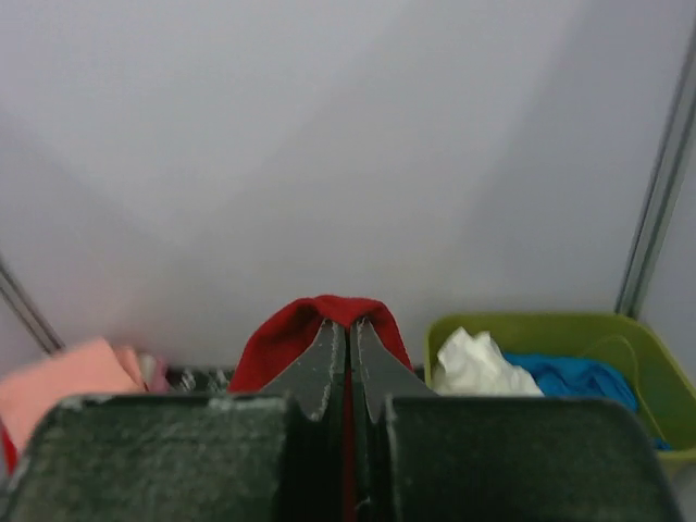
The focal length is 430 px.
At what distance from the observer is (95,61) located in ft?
1.997

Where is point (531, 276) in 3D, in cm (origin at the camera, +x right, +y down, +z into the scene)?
(31.7, 2.0, 75.3)

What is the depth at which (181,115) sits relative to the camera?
643 millimetres

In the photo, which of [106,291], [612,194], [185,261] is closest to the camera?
[612,194]

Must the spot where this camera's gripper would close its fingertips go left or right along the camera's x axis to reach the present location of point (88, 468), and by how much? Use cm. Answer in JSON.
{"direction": "left", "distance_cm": 1.8}

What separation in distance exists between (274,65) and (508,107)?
0.331 m

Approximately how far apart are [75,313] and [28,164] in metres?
0.348

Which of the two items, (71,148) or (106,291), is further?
(106,291)

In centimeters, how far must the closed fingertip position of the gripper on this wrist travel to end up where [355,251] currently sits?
61.0

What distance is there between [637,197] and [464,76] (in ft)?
1.092

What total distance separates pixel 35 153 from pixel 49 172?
3.4 centimetres

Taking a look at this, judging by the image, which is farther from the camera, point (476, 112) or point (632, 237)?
point (632, 237)

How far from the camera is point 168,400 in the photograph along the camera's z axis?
1.38 inches

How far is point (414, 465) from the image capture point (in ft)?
0.103

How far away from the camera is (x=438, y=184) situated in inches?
26.34

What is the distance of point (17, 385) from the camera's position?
2.610 ft

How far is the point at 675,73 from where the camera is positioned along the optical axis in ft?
1.800

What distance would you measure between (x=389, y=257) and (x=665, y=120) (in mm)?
446

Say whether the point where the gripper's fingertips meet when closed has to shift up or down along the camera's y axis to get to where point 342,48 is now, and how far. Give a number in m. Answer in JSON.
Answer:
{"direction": "up", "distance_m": 0.312}

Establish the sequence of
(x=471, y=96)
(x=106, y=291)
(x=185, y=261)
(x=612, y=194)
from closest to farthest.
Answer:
(x=471, y=96) → (x=612, y=194) → (x=185, y=261) → (x=106, y=291)

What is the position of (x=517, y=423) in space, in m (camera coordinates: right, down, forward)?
(0.013, 0.012, 0.033)

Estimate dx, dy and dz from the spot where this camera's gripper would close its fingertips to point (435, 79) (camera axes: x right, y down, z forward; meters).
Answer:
(0.116, -0.274, 0.432)

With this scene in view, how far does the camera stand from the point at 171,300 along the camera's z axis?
2.848ft

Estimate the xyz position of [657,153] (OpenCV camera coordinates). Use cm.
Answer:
(44.2, -16.2, 61.0)

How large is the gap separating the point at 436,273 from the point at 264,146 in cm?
36.6

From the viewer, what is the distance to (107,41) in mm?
592

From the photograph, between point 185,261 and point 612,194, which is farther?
point 185,261
